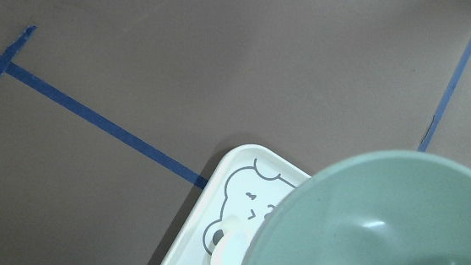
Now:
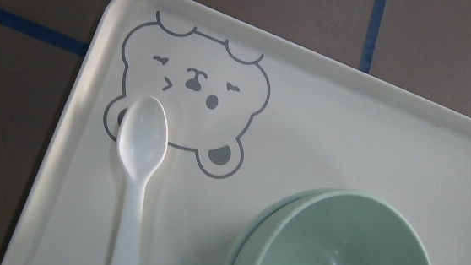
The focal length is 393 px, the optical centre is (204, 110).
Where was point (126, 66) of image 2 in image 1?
[225, 197]
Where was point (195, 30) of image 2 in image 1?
[279, 176]
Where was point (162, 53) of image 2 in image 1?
[253, 191]
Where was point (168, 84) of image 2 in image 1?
[252, 215]
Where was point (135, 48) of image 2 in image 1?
[234, 185]
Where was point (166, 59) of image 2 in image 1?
[255, 196]
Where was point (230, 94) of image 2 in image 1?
hidden
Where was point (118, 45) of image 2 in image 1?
[223, 181]
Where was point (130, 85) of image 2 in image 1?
[226, 213]
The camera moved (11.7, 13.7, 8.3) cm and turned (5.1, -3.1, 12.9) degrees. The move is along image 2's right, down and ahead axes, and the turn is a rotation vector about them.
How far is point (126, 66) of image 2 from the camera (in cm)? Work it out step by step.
Match in image 1: (225, 197)
Lens distortion: small
With the camera's turn undone = (225, 197) rotated by (-5.1, 3.1, -12.9) degrees = (270, 225)
Parallax in y = 225 - 66 = 159 px
Pixels from centre = 225 - 110 = 115 px
Depth = (focal length × move down - pixels from centre × move ahead) / parallax = (393 × 13.7 - 115 × 8.3) / 159 = (5384.1 - 954.5) / 159 = 4429.6 / 159 = 27.9 cm
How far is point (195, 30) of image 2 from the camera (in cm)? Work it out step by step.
Match in image 1: (279, 176)
Lens distortion: small
With the camera's turn undone = (279, 176) rotated by (-5.1, 3.1, -12.9) degrees = (320, 192)
Parallax in y = 192 - 30 = 162 px
Pixels from centre = 192 - 110 = 82 px
Depth = (focal length × move down - pixels from centre × move ahead) / parallax = (393 × 13.7 - 82 × 8.3) / 162 = (5384.1 - 680.6) / 162 = 4703.5 / 162 = 29.0 cm
